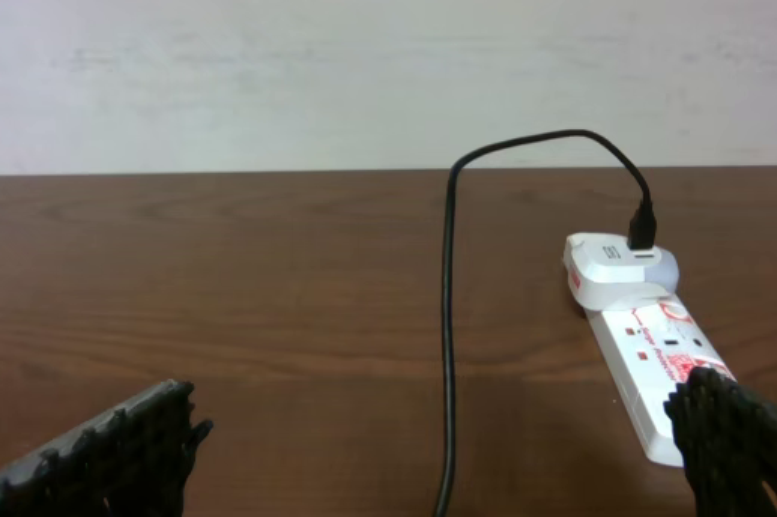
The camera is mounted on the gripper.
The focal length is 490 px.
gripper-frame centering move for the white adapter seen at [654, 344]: 147 millimeters right, 114 millimeters down
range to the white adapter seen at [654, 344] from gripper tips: 261 millimeters
